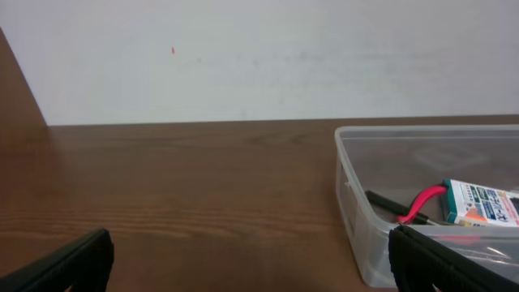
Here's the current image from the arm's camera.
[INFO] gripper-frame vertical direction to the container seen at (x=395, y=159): down
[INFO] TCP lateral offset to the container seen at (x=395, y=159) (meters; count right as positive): +0.201
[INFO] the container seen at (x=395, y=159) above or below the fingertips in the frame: above
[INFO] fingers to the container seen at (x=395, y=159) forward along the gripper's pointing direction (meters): 0.274
